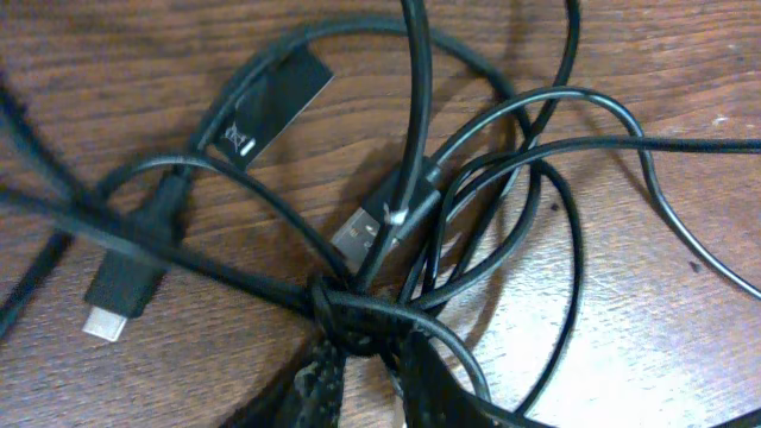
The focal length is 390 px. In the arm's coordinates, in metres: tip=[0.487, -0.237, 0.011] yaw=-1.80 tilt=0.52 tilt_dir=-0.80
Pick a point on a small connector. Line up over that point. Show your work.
Small connector: pixel (352, 239)
Spot straight below the gripper: (373, 346)
Offset right in the image ~ -0.003 m
Offset up in the image ~ 0.026 m
Image right, in the arm's axes = (cos(yaw), sin(yaw)) = (cos(-1.80), sin(-1.80)) = (-0.227, -0.974)
Image up, in the arm's axes = (-sin(yaw), cos(yaw)) = (0.974, -0.227)
Move = offset right * image right + offset up * image up = -0.003 * (-0.227, -0.974) + 0.026 * (0.974, -0.227) = (0.026, -0.003) m
Goal = tip + move = (0.487, -0.237) + (0.026, -0.003) = (0.513, -0.240) m
Length of the move = sqrt(0.026**2 + (-0.003)**2) = 0.026 m
Lined up before moving (within 0.02 m)? 0.026 >= 0.02, so no
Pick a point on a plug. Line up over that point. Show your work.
Plug: pixel (127, 278)
Spot straight below the gripper: (373, 346)
Offset right in the image ~ -0.057 m
Offset up in the image ~ 0.017 m
Image right, in the arm's axes = (cos(yaw), sin(yaw)) = (cos(-1.80), sin(-1.80)) = (-0.227, -0.974)
Image up, in the arm's axes = (-sin(yaw), cos(yaw)) = (0.974, -0.227)
Move = offset right * image right + offset up * image up = -0.057 * (-0.227, -0.974) + 0.017 * (0.974, -0.227) = (0.029, 0.052) m
Goal = tip + move = (0.487, -0.237) + (0.029, 0.052) = (0.516, -0.185) m
Length of the move = sqrt(0.029**2 + 0.052**2) = 0.060 m
Lined up before moving (within 0.02 m)? 0.060 >= 0.02, so no
